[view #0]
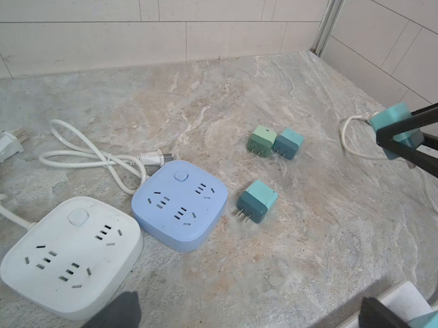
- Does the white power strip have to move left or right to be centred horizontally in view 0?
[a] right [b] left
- a
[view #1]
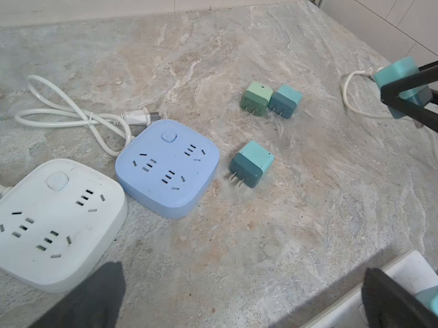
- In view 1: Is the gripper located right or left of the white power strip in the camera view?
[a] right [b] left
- a
